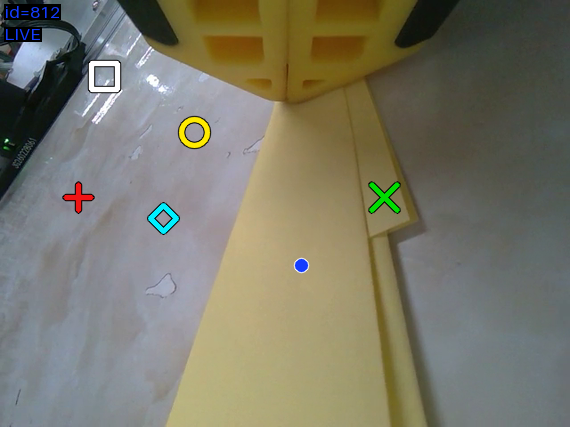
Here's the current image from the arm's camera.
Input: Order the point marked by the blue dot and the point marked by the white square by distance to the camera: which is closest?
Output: point marked by the blue dot
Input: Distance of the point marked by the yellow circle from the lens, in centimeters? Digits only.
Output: 12.3
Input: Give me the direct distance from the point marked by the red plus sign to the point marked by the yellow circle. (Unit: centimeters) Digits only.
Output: 10.3
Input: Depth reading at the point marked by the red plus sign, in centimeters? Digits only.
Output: 18.5
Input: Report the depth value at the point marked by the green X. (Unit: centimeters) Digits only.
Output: 6.4
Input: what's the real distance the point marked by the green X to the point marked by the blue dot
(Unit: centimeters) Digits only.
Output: 2.1
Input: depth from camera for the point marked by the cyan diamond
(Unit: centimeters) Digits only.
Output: 11.9
